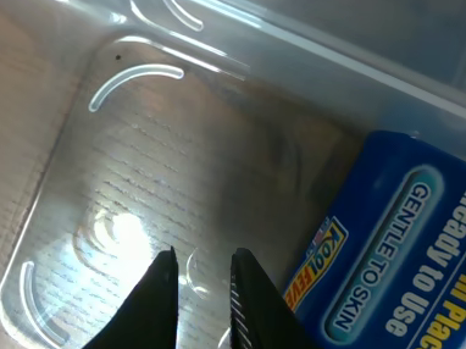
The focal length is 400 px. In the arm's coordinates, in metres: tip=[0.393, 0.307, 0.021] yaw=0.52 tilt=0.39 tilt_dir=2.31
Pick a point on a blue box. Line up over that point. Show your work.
Blue box: pixel (451, 260)
Spot straight below the gripper: (212, 243)
Gap right in the image ≈ 0.067 m
Gap up in the image ≈ 0.000 m
Image right, in the arm's axes = (cos(yaw), sin(yaw)) = (cos(0.52), sin(0.52)) = (0.868, 0.497)
Image up, in the arm's axes = (-sin(yaw), cos(yaw)) = (-0.497, 0.868)
Move = gap right × image right + gap up × image up = 0.067 × (0.868, 0.497) + 0.000 × (-0.497, 0.868) = (0.058, 0.033) m
Target = tip + move = (0.393, 0.307) + (0.058, 0.033) = (0.451, 0.340) m
Distance to move = √(0.058² + 0.033²) = 0.067 m
Already lined up (within 0.02 m)? 0.067 ≥ 0.02, so no
